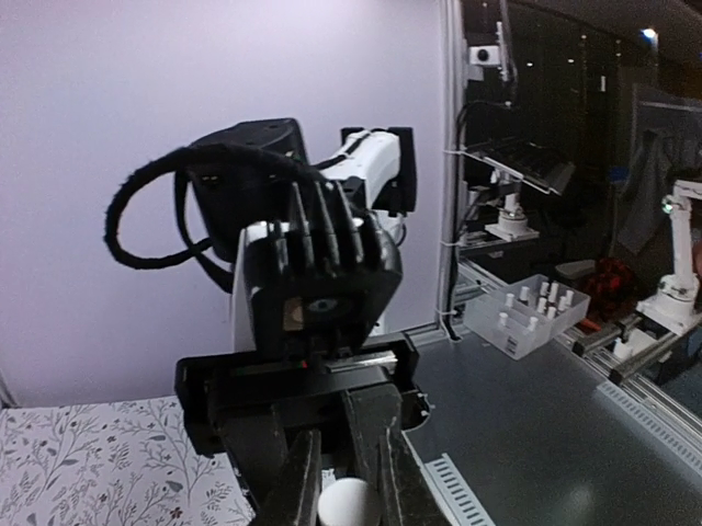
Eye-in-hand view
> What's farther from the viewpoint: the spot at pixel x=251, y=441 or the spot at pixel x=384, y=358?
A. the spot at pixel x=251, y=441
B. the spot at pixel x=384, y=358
B
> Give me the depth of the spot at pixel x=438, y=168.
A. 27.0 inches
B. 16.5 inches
A
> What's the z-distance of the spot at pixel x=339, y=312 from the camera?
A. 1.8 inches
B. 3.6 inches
B
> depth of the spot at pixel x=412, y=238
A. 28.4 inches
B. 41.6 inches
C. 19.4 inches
A
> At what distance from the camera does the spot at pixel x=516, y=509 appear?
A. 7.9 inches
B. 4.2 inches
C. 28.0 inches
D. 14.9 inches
D
